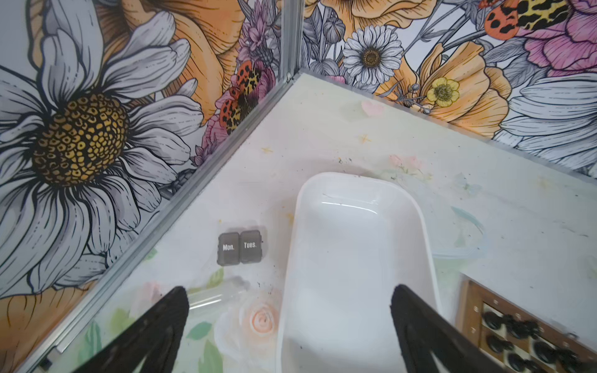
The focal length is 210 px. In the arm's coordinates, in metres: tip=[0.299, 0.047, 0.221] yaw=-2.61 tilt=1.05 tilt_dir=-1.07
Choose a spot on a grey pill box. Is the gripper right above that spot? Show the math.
Grey pill box: pixel (244, 247)
Spot straight below the gripper: (281, 315)
Offset right in the image ≈ -0.049 m
Offset up in the image ≈ 0.075 m
Image right, in the arm's axes = (cos(yaw), sin(yaw)) = (cos(-2.61), sin(-2.61)) = (-0.862, -0.507)
Image up, in the arm's axes = (-sin(yaw), cos(yaw)) = (0.507, -0.862)
Move = offset right × image right + offset up × image up = -0.049 × (-0.862, -0.507) + 0.075 × (0.507, -0.862) = (0.080, -0.040) m
Target = tip + move = (0.299, 0.047) + (0.080, -0.040) = (0.379, 0.007) m
Distance to move = √(0.080² + (-0.040)²) = 0.089 m
Lined up (within 0.02 m)? 0.089 ≥ 0.02, so no
